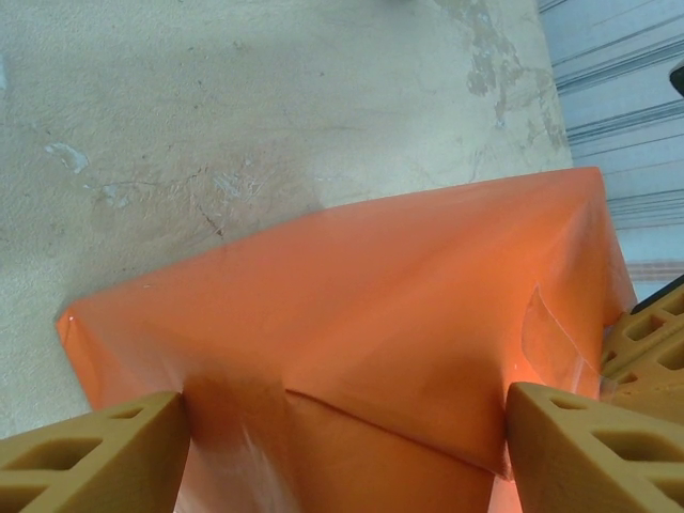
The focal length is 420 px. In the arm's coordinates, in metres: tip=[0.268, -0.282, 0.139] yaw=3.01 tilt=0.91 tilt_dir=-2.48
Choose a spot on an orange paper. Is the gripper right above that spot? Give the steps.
Orange paper: pixel (345, 346)
Going straight down, the gripper lands at: (341, 405)
Gap right in the image ≈ -0.018 m
Gap up in the image ≈ 0.015 m
Image right, in the arm's axes = (cos(yaw), sin(yaw)) = (cos(3.01), sin(3.01)) = (-0.991, 0.131)
Image up, in the arm's axes = (-sin(yaw), cos(yaw)) = (-0.131, -0.991)
Move = gap right · image right + gap up · image up = -0.018 · (-0.991, 0.131) + 0.015 · (-0.131, -0.991) = (0.016, -0.017) m
Goal = tip + move = (0.268, -0.282) + (0.016, -0.017) = (0.284, -0.299) m
Distance to move = √(0.016² + (-0.017)²) = 0.023 m
Lined up (within 0.02 m)? 0.023 ≥ 0.02, so no
